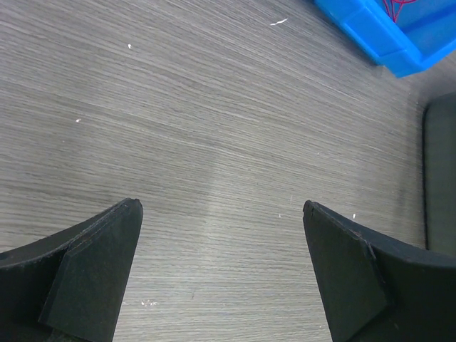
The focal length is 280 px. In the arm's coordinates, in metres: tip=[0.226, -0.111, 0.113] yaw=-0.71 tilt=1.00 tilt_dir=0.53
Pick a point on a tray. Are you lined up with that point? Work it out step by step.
Tray: pixel (442, 178)
Going straight down, the gripper lands at: (169, 198)
Error right in the image ≈ 0.368 m
Error up in the image ≈ 0.021 m
Image right, in the arm's axes = (cos(yaw), sin(yaw)) = (cos(-0.71), sin(-0.71)) = (0.758, -0.652)
Image up, in the arm's axes = (-sin(yaw), cos(yaw)) = (0.652, 0.758)
Move = error right * image right + error up * image up = 0.368 * (0.758, -0.652) + 0.021 * (0.652, 0.758) = (0.293, -0.224) m
Goal = tip + move = (0.226, -0.111) + (0.293, -0.224) = (0.519, -0.335) m
Length of the move = sqrt(0.293^2 + (-0.224)^2) = 0.369 m
Lined up (within 0.02 m)? 0.369 >= 0.02, so no
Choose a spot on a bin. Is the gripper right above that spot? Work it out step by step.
Bin: pixel (370, 32)
Going straight down, the gripper lands at: (169, 198)
Error right in the image ≈ 0.203 m
Error up in the image ≈ 0.176 m
Image right, in the arm's axes = (cos(yaw), sin(yaw)) = (cos(-0.71), sin(-0.71)) = (0.758, -0.652)
Image up, in the arm's axes = (-sin(yaw), cos(yaw)) = (0.652, 0.758)
Move = error right * image right + error up * image up = 0.203 * (0.758, -0.652) + 0.176 * (0.652, 0.758) = (0.269, 0.001) m
Goal = tip + move = (0.226, -0.111) + (0.269, 0.001) = (0.495, -0.110) m
Length of the move = sqrt(0.269^2 + 0.001^2) = 0.269 m
Lined up (within 0.02 m)? 0.269 >= 0.02, so no
